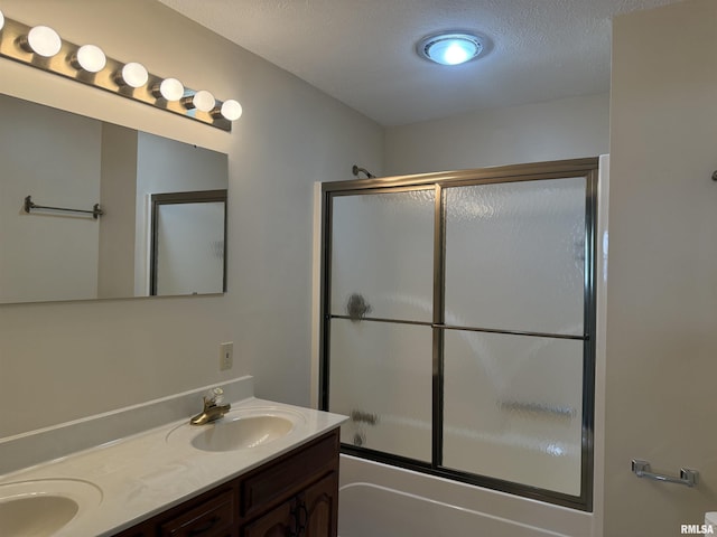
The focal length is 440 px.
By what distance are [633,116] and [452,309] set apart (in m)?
1.14

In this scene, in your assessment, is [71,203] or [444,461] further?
[444,461]

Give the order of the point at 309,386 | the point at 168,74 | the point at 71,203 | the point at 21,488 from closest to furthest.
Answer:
the point at 21,488 < the point at 71,203 < the point at 168,74 < the point at 309,386

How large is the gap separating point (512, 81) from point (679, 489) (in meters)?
2.05

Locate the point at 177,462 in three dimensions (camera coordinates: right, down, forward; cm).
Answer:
(-57, 61, 137)

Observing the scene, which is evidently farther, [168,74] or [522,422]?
[522,422]

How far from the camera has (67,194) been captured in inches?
55.7

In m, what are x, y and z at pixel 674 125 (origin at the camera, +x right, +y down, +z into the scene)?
(1.20, -0.54, 1.66)

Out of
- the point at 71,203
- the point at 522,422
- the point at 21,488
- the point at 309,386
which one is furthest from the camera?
the point at 309,386

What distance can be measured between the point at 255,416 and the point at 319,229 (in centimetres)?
114

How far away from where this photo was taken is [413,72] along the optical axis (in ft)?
7.55

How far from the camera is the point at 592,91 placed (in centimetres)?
253

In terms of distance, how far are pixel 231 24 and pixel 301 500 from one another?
193cm

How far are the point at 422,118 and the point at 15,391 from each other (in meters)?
2.69

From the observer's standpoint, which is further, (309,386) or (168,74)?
(309,386)

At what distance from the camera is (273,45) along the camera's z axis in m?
2.04

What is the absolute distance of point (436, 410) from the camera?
2.30m

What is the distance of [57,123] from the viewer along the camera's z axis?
54.9 inches

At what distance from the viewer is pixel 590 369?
1921 millimetres

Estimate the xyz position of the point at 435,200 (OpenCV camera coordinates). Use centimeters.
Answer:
(40, -36, 230)

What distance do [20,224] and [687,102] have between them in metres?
2.32

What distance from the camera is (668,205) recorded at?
1657 mm

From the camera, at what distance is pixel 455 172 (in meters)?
2.23
